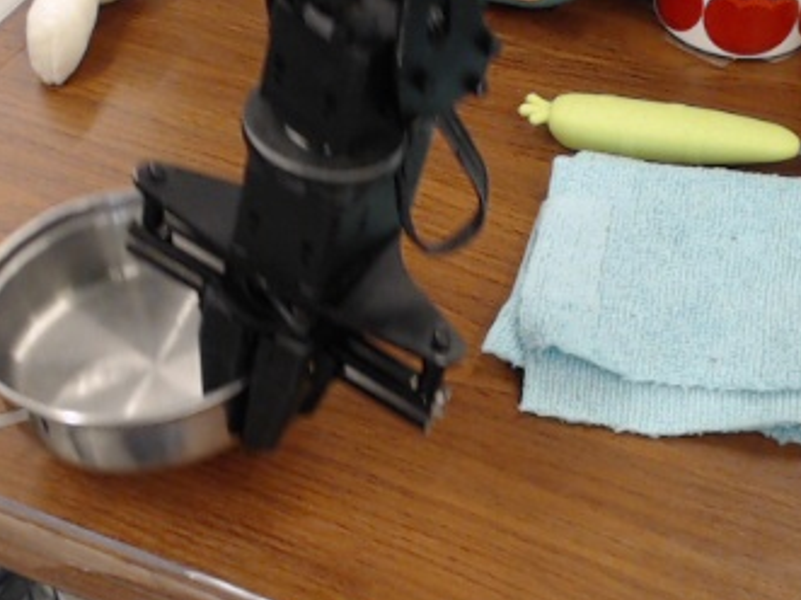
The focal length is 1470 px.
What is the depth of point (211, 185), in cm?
39.7
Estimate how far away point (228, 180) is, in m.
0.40
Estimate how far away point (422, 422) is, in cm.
38.7
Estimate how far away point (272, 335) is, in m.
0.40
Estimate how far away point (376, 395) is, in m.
0.39
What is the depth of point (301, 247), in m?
0.37
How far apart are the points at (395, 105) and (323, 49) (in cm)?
2.2
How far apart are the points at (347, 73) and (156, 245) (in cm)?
10.2
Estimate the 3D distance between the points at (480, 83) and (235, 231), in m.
0.07
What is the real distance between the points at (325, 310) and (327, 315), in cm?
0.2
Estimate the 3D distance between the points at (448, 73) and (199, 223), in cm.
8.6
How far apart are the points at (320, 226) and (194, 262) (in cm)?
5.7
